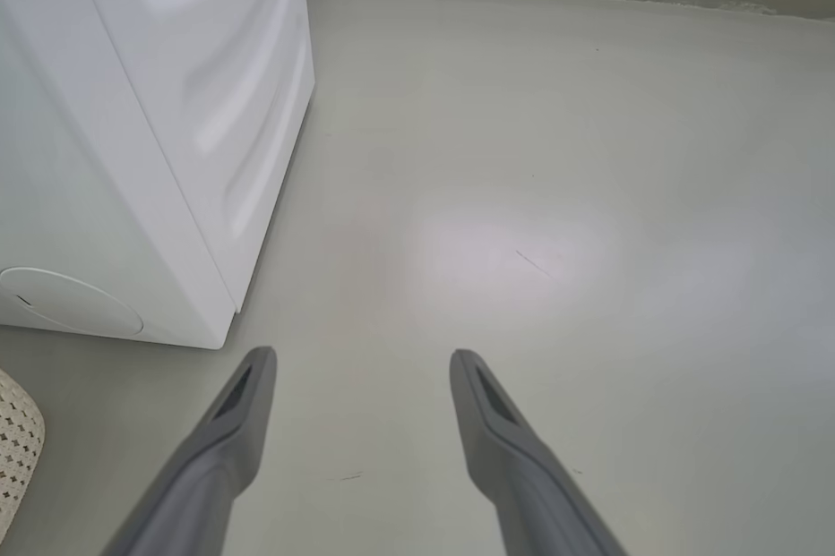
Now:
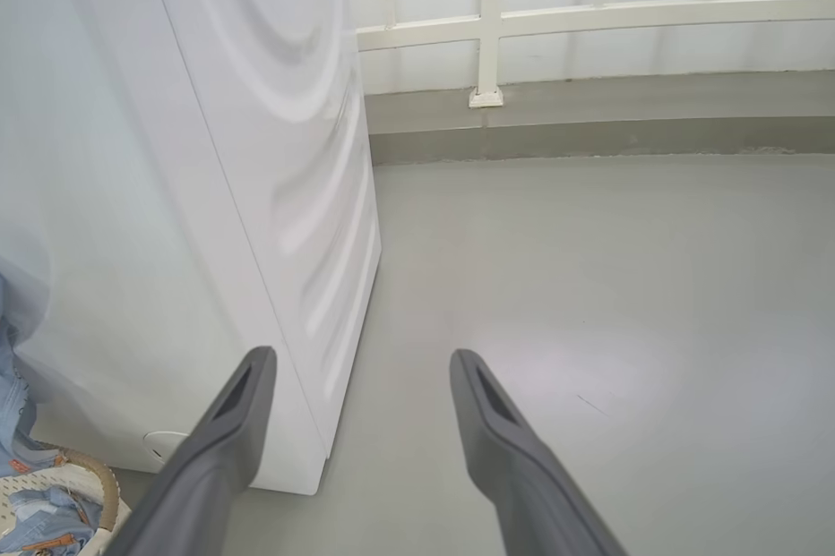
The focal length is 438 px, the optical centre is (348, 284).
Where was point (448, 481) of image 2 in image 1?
[370, 334]
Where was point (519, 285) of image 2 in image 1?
[468, 131]
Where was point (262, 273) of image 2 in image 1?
[105, 26]
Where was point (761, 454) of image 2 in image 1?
[697, 312]
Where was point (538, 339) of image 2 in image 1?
[483, 190]
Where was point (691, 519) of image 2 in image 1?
[618, 373]
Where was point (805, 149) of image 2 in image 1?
[786, 11]
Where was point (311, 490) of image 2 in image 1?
[216, 344]
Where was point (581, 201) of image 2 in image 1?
[546, 45]
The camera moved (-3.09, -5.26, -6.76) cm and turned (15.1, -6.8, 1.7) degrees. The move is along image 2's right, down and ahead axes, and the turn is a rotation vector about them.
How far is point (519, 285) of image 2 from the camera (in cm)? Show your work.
In image 1: (468, 131)
Lens distortion: small
Without the rotation = (468, 131) rotated by (-15.1, 6.8, -1.7) degrees = (515, 245)
Disparity in y = 245 - 285 = -40 px
Pixels from centre = 245 - 284 = -39 px
Depth = (focal length * move down - pixels from centre * move ahead) / disparity = (438 * (-5.26) - (-39) * (-6.76)) / (-40) = (-2303.88 - 263.64) / (-40) = -2567.52 / (-40) = 64.2 cm
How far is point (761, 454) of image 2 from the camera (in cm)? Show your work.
In image 1: (697, 312)
Lens distortion: too large to triangulate
Depth by eye: about 40.2 cm
